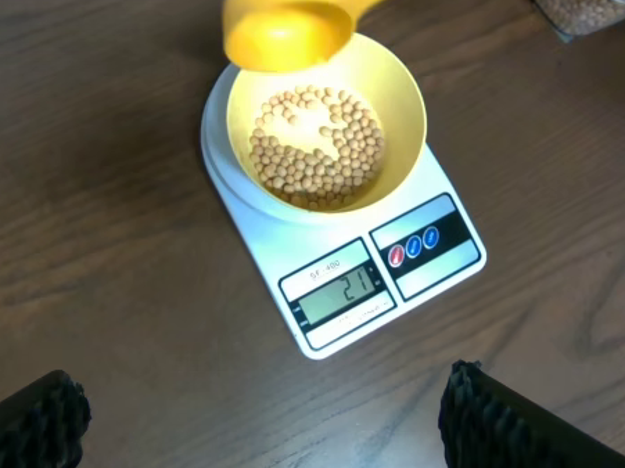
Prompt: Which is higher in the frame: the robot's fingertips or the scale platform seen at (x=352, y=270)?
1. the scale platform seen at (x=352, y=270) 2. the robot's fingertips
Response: 1.

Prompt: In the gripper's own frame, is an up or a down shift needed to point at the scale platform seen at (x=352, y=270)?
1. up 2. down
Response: 2.

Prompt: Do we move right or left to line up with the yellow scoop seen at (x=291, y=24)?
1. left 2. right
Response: 2.

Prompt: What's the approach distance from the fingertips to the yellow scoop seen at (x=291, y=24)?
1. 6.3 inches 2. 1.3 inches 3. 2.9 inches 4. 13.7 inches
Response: 1.

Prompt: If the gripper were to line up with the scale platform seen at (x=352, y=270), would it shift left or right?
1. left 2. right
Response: 2.

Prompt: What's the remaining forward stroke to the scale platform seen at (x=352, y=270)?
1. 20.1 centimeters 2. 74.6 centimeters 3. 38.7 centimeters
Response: 1.

